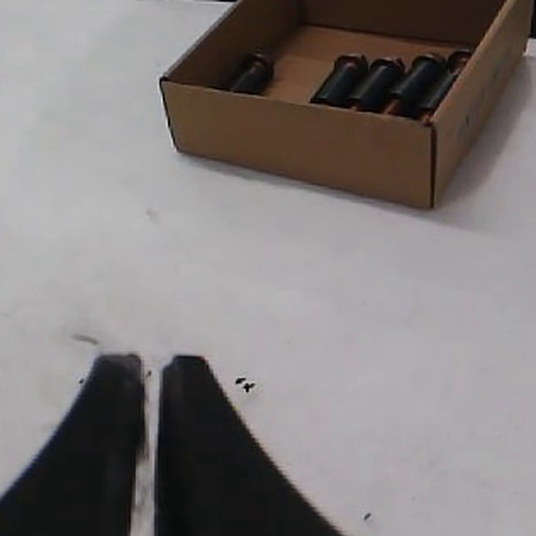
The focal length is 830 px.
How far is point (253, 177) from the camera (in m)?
0.441
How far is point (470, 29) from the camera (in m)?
0.500
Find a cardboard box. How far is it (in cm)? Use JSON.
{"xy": [312, 12], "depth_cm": 55.9}
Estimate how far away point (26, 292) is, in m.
0.408
